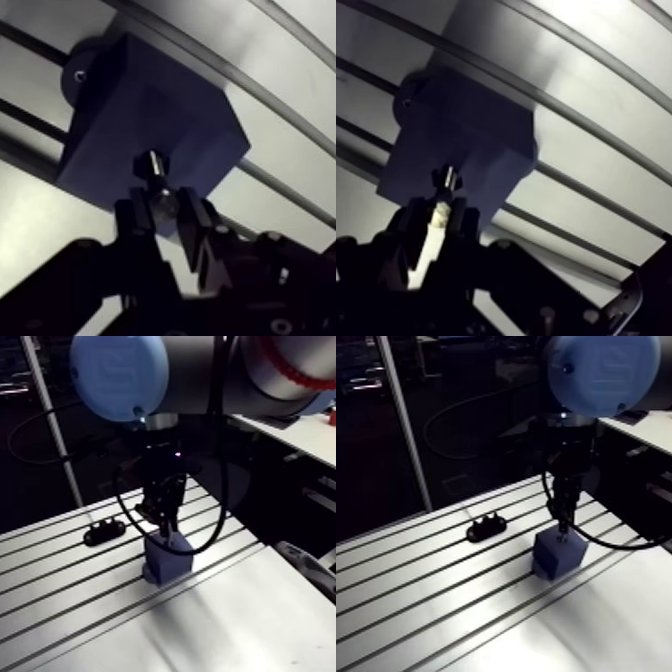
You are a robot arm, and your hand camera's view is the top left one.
How far is point (x=128, y=111) away from the small bolt located at (x=159, y=178)? [millimeters] A rough figure will do.
=> approximately 34 mm
What's the straight distance from point (x=189, y=166) over to the dark blue block located at (x=152, y=110)? [millimeters] A rough figure will do.
=> approximately 36 mm
Of the small bolt located at (x=159, y=178) and point (x=44, y=195), which is a longer way from the camera?
=> point (x=44, y=195)
What's the distance to the dark blue block located at (x=152, y=110) from the camera position? [millimeters] A rough figure will do.
=> approximately 187 mm
I want to know how far point (x=128, y=111) is from the camera. [millimeters] A rough figure will do.
=> approximately 185 mm
How long would a straight line from point (x=153, y=118) to point (x=44, y=195) be? [millimeters] A rough figure will do.
=> approximately 133 mm
Camera distance of point (x=189, y=166)? [millimeters] A rough figure will do.
=> approximately 204 mm
From the camera, how far is point (x=41, y=198)? [millimeters] A rough figure will do.
=> approximately 285 mm
